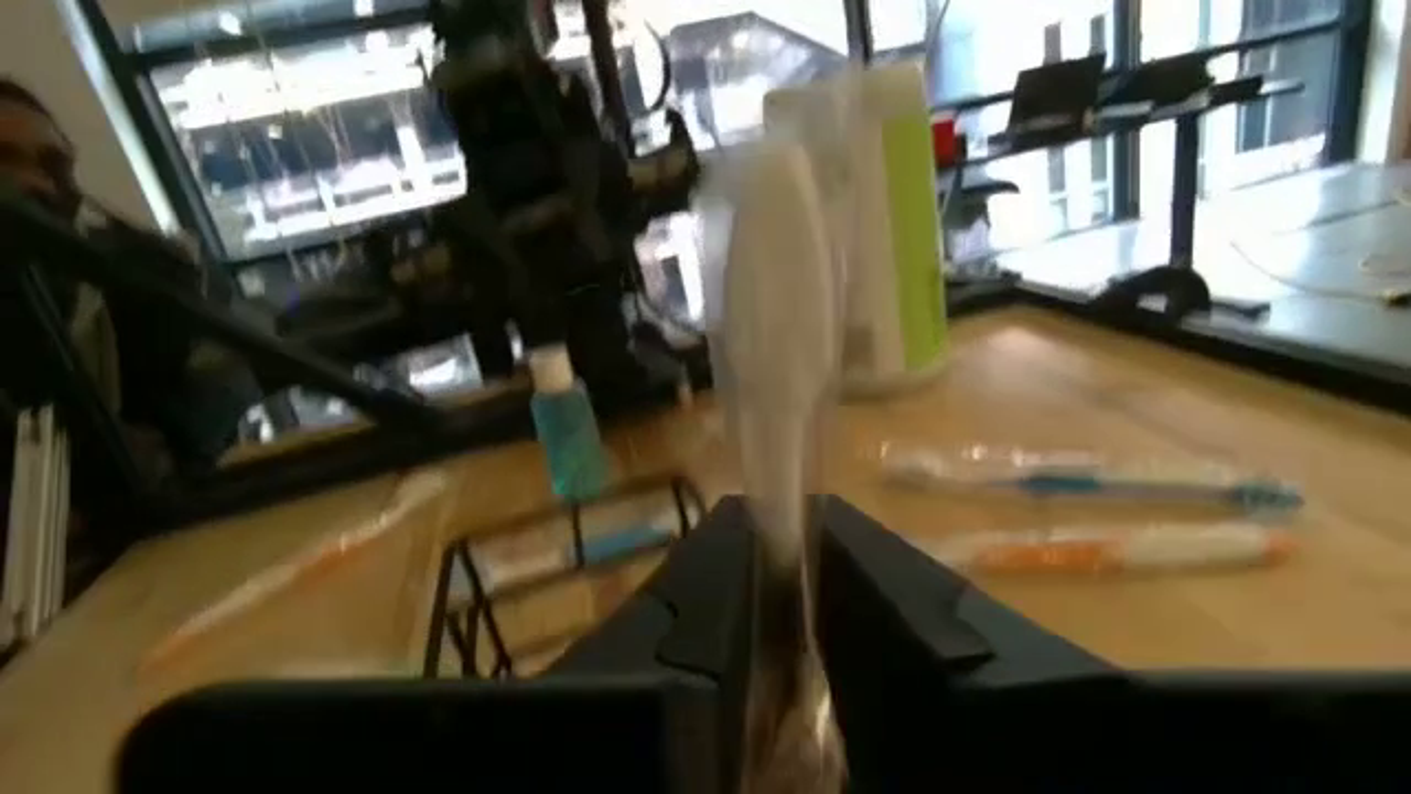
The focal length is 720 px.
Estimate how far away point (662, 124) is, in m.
0.396
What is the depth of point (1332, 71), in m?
3.723
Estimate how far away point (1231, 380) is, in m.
0.427
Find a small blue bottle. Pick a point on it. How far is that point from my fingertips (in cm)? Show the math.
Where the fingertips would meet: pixel (788, 517), depth ≈ 10.9 cm
Small blue bottle: pixel (565, 422), depth ≈ 43.5 cm
Forward = object depth - fingertip depth = 43.5 - 10.9 = 32.6 cm
Right of the fingertips ≈ -10.4 cm
Down from the fingertips ≈ -0.3 cm
Straight-line distance = √(forward² + right² + down²) = √(32.6² + (-10.4)² + (-0.3)²) = 34.2 cm
